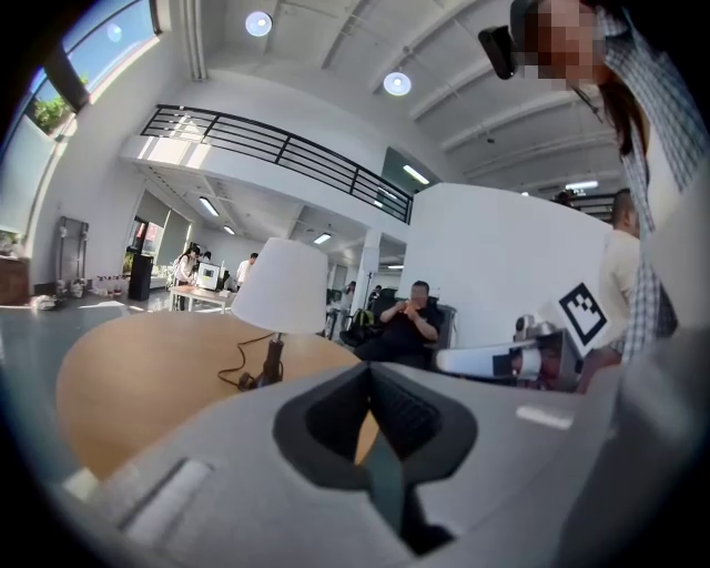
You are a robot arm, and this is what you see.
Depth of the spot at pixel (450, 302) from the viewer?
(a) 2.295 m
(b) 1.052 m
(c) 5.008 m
a
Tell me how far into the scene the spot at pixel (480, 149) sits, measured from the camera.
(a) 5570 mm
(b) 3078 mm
b
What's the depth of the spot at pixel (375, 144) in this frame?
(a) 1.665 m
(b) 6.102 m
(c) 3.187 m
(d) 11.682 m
c
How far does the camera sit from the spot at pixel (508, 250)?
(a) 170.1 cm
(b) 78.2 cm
a
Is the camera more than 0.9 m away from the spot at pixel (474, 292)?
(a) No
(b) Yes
b
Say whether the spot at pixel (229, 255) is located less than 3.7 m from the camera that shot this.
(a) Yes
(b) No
b
